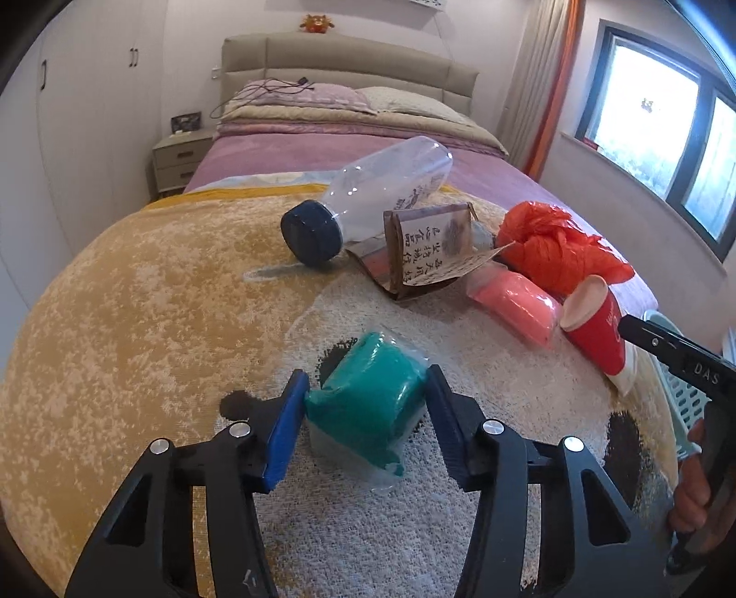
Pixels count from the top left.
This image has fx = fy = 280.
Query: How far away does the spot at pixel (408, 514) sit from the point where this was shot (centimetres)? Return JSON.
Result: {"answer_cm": 8.7}
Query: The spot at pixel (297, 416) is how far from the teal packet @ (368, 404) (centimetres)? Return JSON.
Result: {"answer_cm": 2.6}
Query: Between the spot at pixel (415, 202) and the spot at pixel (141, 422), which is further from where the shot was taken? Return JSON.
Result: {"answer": "spot at pixel (415, 202)"}
